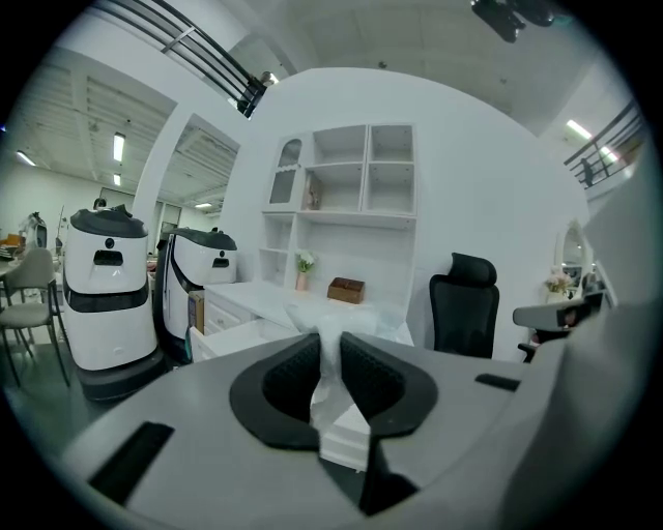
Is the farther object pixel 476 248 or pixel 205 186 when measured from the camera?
pixel 205 186

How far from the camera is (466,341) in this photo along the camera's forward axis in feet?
2.031

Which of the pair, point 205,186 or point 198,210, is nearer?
point 205,186

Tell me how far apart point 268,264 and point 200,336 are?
0.825 metres

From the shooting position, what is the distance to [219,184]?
9.898 feet

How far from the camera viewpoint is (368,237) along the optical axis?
1010 mm

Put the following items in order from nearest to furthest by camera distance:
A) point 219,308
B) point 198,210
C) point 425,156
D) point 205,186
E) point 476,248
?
point 219,308 → point 476,248 → point 425,156 → point 205,186 → point 198,210

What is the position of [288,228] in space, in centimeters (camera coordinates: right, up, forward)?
(-33.1, 26.7, 118.7)

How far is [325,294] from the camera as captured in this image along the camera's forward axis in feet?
3.379

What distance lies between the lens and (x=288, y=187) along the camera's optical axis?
0.956 metres

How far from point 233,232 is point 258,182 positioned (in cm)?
58.0

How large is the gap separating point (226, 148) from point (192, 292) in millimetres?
2175

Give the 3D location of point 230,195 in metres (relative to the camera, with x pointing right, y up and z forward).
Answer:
(-1.168, 0.784, 1.556)

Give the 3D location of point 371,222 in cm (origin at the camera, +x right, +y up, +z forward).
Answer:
(24.3, 24.0, 89.8)

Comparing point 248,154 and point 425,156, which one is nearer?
point 425,156

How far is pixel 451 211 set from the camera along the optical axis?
0.840 metres

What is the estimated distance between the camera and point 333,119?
1.150m

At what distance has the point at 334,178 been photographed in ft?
3.352

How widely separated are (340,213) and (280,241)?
1.966 feet

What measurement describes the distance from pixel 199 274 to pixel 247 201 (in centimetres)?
89.1

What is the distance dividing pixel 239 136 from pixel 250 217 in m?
1.295

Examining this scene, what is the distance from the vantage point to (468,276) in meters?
0.702

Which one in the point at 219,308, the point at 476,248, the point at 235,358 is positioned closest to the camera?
the point at 235,358
